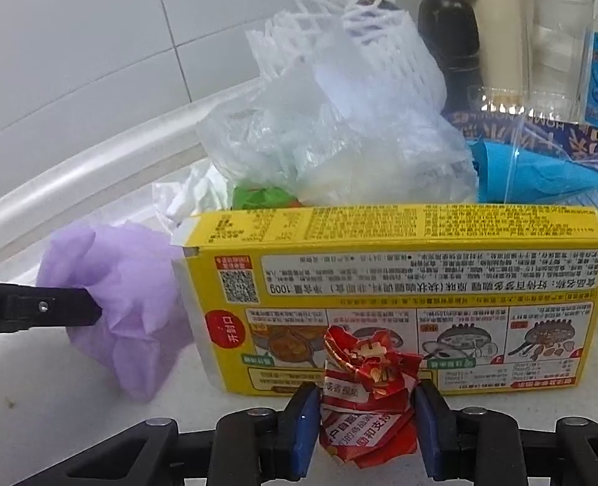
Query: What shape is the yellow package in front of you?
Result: It is a rectangular box.
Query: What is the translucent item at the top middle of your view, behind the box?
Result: A clear plastic bag
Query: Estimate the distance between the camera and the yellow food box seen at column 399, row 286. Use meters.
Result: About 0.155 m from the camera.
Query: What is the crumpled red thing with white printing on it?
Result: A crumpled wrapper
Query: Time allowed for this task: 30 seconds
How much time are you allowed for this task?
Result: 30 seconds
